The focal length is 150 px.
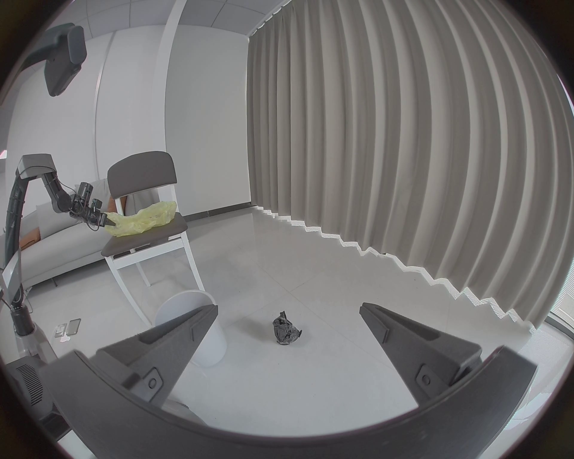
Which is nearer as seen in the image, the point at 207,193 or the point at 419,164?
the point at 419,164

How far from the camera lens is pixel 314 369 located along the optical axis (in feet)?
1.449

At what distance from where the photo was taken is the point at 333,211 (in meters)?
1.357

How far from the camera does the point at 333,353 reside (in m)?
0.494

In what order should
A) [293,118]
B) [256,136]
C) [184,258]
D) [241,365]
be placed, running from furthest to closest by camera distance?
1. [256,136]
2. [293,118]
3. [184,258]
4. [241,365]

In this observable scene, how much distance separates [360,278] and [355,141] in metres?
0.950

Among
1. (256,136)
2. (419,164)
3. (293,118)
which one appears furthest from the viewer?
(256,136)

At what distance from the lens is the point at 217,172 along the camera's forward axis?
2005 millimetres

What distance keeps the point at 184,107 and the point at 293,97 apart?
4.651ft

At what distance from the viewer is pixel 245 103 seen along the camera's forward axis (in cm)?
191.1

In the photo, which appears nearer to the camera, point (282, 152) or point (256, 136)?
point (282, 152)

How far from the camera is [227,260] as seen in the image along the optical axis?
44.19 inches

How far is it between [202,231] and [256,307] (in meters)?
1.279

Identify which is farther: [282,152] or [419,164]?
[282,152]

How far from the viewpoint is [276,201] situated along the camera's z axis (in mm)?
1990

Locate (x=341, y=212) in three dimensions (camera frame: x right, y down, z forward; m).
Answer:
(0.482, -0.147, 1.307)

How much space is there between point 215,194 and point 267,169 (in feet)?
2.694

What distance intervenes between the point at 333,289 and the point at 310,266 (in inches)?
10.08

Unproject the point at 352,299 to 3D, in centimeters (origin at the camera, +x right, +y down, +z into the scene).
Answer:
(34.9, 37.2, 74.5)

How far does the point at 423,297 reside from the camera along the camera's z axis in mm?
667

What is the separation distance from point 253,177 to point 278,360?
7.391 ft

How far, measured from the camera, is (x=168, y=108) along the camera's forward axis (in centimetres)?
133.0

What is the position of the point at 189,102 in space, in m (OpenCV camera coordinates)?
(-1.265, -1.657, 1.458)
